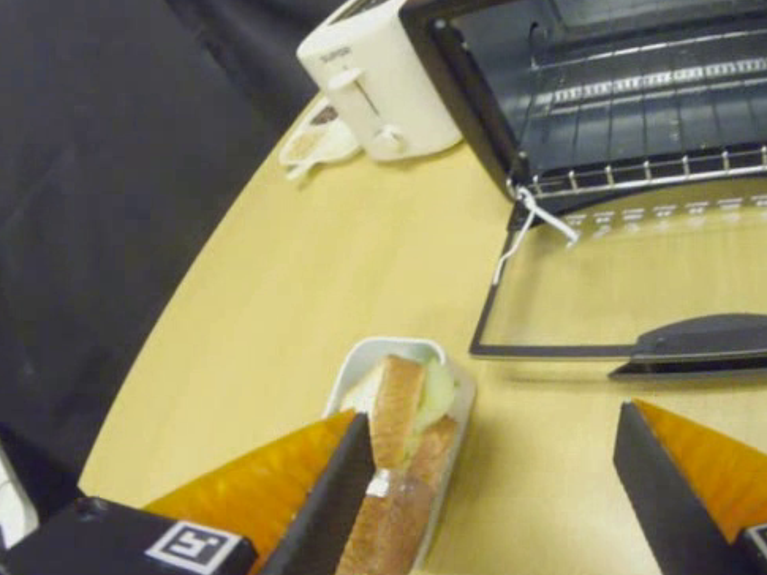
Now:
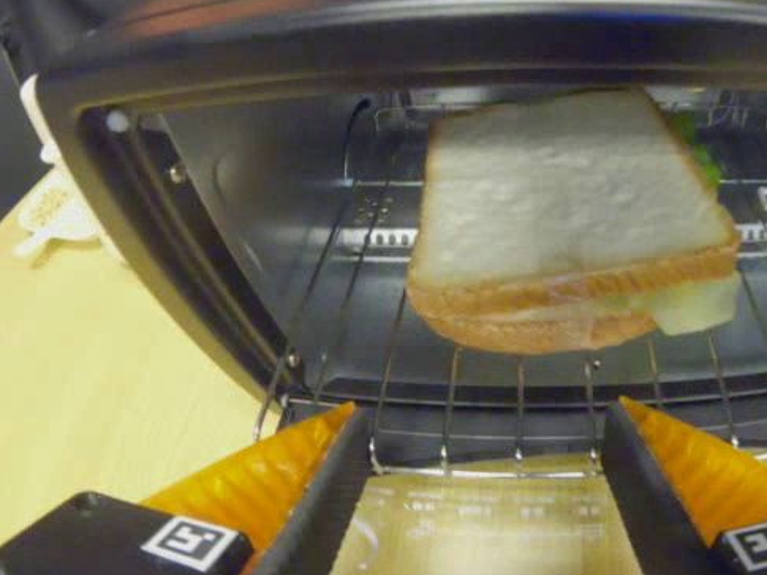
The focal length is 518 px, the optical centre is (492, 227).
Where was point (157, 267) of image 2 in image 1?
[454, 97]
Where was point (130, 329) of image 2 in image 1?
[398, 196]
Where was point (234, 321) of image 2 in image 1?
[492, 131]
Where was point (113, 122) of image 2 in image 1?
[433, 25]
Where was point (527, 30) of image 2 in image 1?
out of view
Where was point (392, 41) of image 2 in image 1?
out of view
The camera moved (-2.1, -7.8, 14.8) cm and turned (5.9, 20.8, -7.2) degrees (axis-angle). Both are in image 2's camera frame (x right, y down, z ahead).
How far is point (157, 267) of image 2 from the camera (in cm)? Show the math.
In image 1: (454, 97)
Lens distortion: too large to triangulate
Depth ≈ 12.3 cm
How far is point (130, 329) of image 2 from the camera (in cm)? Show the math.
In image 1: (398, 196)
Lens distortion: too large to triangulate
Depth ≈ 25.1 cm
